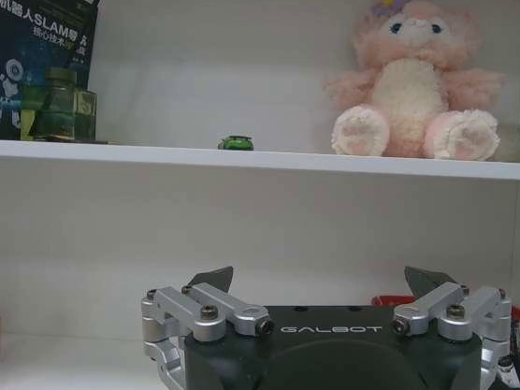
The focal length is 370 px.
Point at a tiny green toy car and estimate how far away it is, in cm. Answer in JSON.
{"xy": [236, 143], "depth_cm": 47.5}
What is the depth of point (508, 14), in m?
0.625
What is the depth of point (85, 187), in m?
0.669
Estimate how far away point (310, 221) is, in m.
0.654
